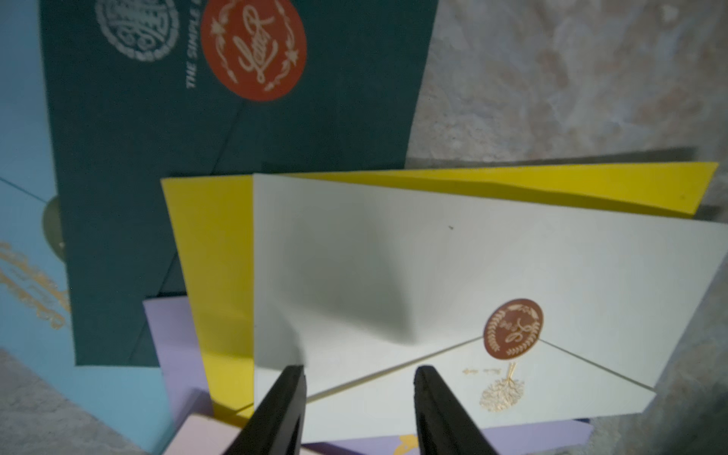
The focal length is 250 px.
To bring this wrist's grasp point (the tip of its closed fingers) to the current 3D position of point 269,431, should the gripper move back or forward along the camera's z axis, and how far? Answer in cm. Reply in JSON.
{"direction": "back", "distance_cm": 3.2}

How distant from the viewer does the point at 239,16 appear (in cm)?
7.4

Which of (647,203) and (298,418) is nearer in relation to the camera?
(298,418)

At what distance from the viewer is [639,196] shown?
0.114m

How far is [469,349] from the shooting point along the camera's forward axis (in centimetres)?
12.3

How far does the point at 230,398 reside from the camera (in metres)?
0.109

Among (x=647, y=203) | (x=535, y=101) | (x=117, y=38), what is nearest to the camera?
(x=117, y=38)

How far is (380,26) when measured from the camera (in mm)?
83

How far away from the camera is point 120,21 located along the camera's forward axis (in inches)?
2.80

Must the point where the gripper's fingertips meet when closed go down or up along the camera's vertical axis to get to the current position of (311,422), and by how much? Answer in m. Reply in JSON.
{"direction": "down", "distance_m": 0.034}

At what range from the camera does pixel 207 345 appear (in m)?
0.105

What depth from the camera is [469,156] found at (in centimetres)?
10.0

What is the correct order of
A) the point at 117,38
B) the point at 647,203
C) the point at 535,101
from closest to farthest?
1. the point at 117,38
2. the point at 535,101
3. the point at 647,203

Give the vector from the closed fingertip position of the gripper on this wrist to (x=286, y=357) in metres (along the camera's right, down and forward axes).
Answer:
(-0.031, 0.000, 0.013)

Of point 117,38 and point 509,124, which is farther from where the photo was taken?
point 509,124

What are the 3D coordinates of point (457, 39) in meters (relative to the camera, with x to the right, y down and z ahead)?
(0.034, -0.062, 0.088)

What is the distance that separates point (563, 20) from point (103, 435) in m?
0.250

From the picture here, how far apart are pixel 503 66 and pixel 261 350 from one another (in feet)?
0.459

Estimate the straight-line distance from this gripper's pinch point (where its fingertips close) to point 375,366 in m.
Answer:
0.026

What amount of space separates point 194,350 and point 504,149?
145 millimetres

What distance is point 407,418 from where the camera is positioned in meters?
0.130

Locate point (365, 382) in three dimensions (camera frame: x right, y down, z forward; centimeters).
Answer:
(0.3, 6.7, 12.0)

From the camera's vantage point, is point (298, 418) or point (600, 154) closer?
point (298, 418)

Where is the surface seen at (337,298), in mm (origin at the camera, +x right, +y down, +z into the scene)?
(-9, 26, 108)

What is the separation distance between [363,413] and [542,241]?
112 mm

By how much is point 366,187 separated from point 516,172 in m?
0.061
